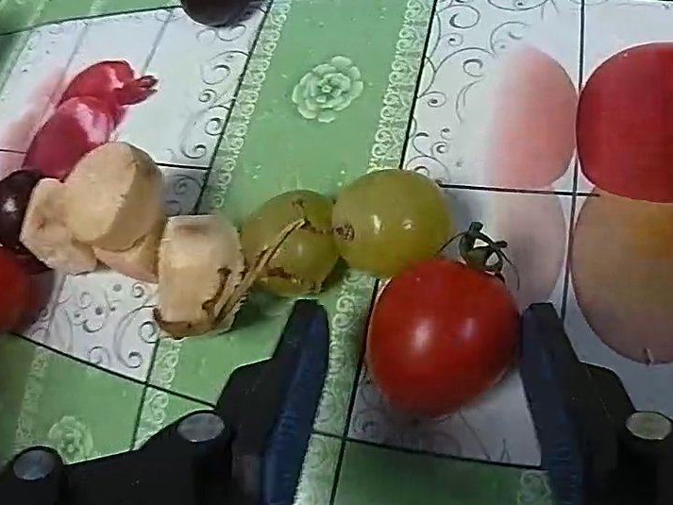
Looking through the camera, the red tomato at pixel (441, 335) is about 105 mm away.
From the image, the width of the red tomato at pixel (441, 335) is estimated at 29 mm.
